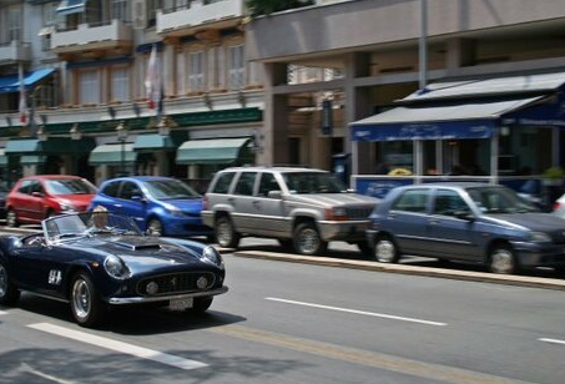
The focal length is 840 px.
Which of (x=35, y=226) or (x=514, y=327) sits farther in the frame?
(x=35, y=226)

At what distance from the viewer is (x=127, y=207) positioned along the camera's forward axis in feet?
67.3

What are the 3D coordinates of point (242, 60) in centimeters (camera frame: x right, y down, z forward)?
(-167, -548, 3522)

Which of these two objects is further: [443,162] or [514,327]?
[443,162]

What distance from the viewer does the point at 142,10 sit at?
3958 cm

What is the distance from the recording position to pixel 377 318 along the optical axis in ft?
32.8

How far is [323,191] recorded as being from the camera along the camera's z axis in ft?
57.8

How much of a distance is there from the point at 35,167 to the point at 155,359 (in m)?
39.1

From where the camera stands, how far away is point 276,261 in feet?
54.0

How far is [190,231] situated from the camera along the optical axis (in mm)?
19662

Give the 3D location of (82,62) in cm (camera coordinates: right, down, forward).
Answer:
(-1005, -650, 4238)

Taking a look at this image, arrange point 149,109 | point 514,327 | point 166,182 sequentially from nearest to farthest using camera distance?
point 514,327
point 166,182
point 149,109

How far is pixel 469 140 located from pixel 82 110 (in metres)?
25.0

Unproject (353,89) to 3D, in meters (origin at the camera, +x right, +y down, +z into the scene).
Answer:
(2.41, -3.49, 28.72)

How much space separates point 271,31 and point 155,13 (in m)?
10.7

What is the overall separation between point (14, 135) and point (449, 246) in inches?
1429

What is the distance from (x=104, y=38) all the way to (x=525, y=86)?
23.2 m

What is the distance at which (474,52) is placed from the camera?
26.3m

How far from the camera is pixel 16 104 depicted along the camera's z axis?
47708mm

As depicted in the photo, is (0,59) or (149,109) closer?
(149,109)

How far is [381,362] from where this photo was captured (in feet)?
25.2

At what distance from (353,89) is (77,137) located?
59.6 ft

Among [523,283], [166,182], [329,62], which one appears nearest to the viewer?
[523,283]
